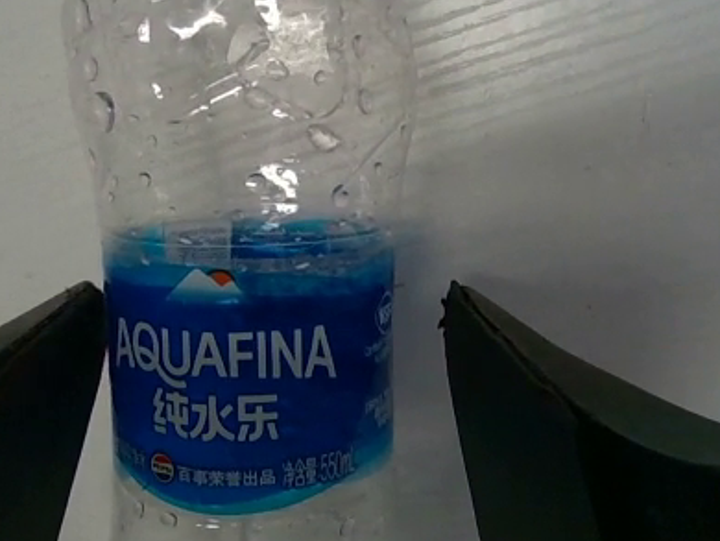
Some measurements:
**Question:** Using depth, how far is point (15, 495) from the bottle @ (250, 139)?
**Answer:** 6.6 cm.

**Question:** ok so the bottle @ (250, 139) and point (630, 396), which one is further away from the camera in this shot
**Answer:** The bottle @ (250, 139).

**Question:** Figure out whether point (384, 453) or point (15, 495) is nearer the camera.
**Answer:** Point (15, 495).

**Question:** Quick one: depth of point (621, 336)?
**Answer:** 16.7 cm.

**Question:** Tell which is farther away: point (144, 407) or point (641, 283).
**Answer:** Point (641, 283).

